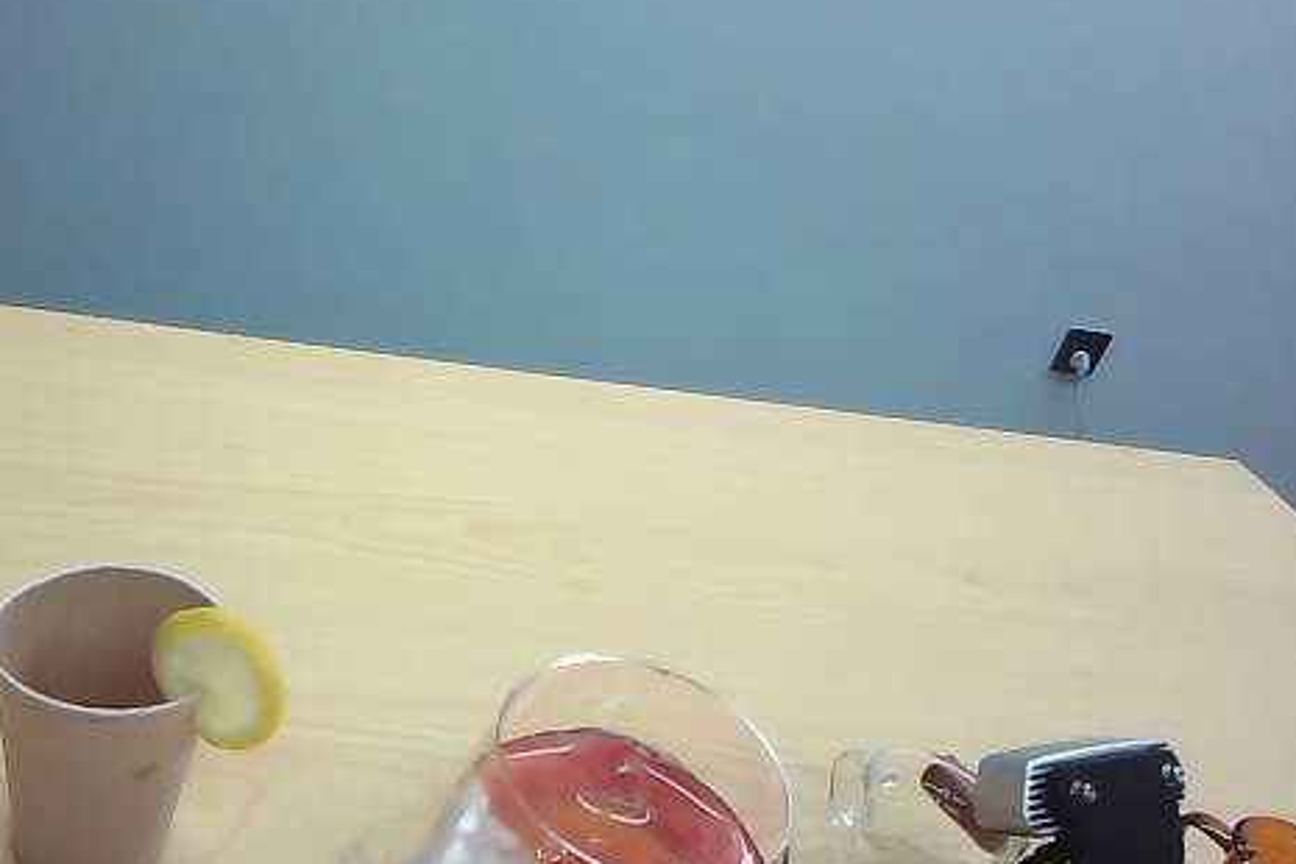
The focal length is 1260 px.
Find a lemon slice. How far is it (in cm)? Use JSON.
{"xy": [210, 656], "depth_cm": 39.5}
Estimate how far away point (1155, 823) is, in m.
0.386
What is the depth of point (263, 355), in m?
0.790
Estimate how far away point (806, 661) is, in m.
0.644
